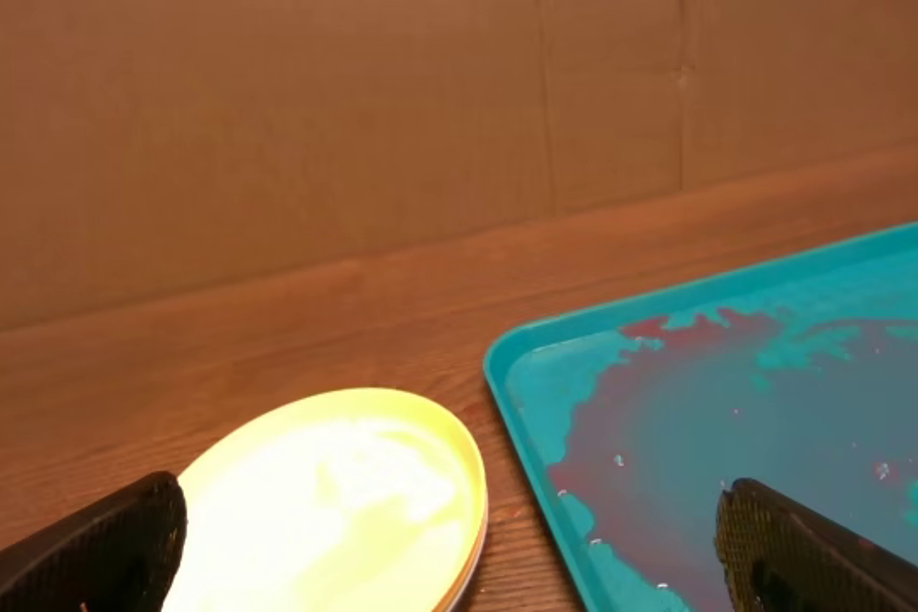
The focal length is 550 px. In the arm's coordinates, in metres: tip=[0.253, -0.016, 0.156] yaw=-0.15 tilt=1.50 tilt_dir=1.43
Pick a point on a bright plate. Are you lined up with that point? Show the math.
Bright plate: at (339, 498)
Going straight down, the gripper lands: below the image
Error right in the image ≈ -0.091 m
Error up in the image ≈ 0.151 m
Image right, in the arm's axes = (cos(yaw), sin(yaw)) = (cos(-0.15), sin(-0.15)) = (0.989, -0.149)
Image up, in the arm's axes = (-sin(yaw), cos(yaw)) = (0.149, 0.989)
Move = error right × image right + error up × image up = -0.091 × (0.989, -0.149) + 0.151 × (0.149, 0.989) = (-0.068, 0.163) m
New position = tip + move = (0.253, -0.016) + (-0.068, 0.163) = (0.185, 0.147) m
Distance to move = √((-0.068)² + 0.163²) = 0.177 m
Lined up (within 0.02 m)? 0.177 ≥ 0.02, so no
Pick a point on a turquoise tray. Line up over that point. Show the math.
Turquoise tray: at (793, 373)
Going straight down, the gripper lands: below the image
Error right in the image ≈ 0.186 m
Error up in the image ≈ 0.208 m
Image right, in the arm's axes = (cos(yaw), sin(yaw)) = (cos(-0.15), sin(-0.15)) = (0.989, -0.149)
Image up, in the arm's axes = (-sin(yaw), cos(yaw)) = (0.149, 0.989)
Move = error right × image right + error up × image up = 0.186 × (0.989, -0.149) + 0.208 × (0.149, 0.989) = (0.215, 0.178) m
New position = tip + move = (0.253, -0.016) + (0.215, 0.178) = (0.468, 0.162) m
Distance to move = √(0.215² + 0.178²) = 0.279 m
Already lined up (within 0.02 m)? 0.279 ≥ 0.02, so no
